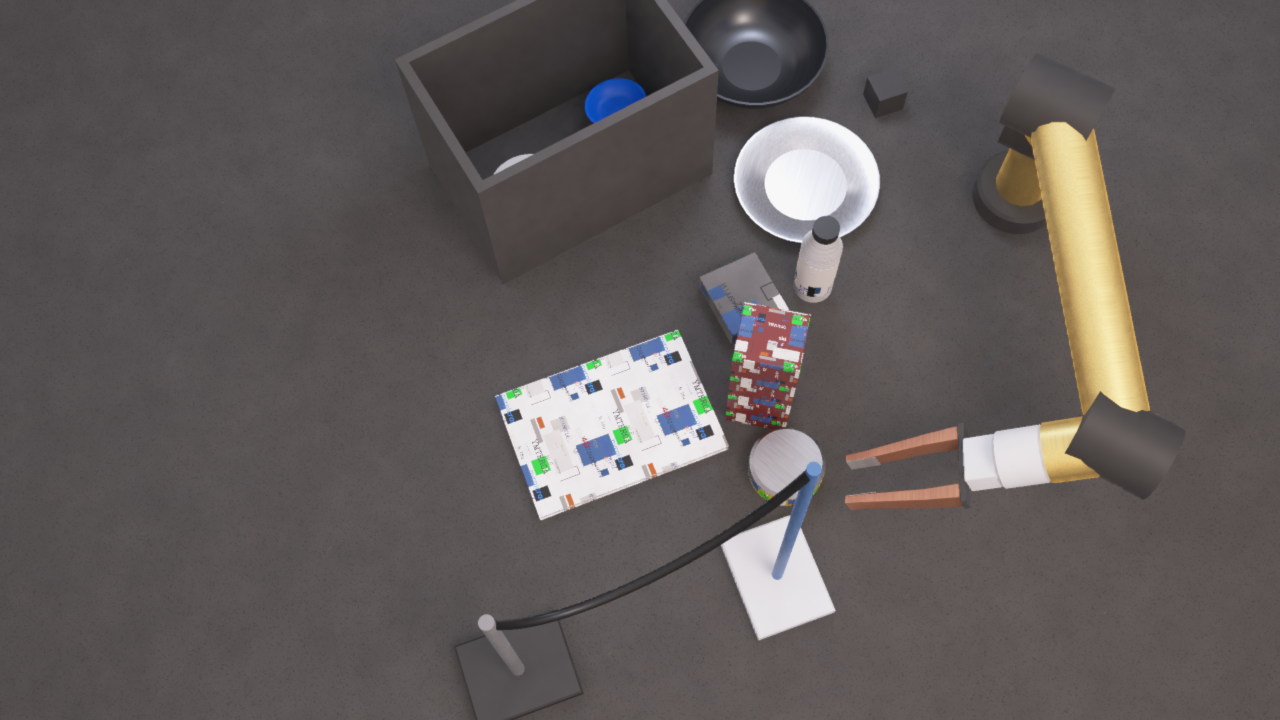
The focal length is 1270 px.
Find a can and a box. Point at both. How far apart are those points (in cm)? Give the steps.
Can: at (782, 461), depth ~ 141.7 cm
Box: at (766, 365), depth ~ 130.1 cm
Difference in the image plane ~ 11.2 cm
Depth difference = 141.7 - 130.1 = 11.6 cm
Total distance = sqrt(difference in the image plane**2 + depth difference**2) = sqrt(11.2**2 + 11.6**2) = 16.1 cm
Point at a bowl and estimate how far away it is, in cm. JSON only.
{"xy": [760, 48], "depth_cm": 166.9}
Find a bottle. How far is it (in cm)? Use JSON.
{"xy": [818, 260], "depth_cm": 143.3}
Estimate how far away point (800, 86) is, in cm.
162.1
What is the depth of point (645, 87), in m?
1.633
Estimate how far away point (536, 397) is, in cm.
147.8
